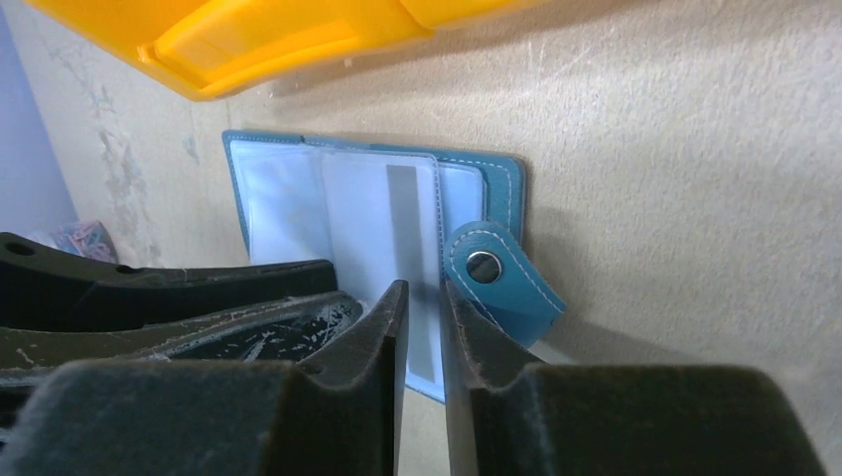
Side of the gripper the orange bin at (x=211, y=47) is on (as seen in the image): left
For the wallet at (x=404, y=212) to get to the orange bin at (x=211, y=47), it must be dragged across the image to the left.
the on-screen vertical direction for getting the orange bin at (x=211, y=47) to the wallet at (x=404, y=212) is down
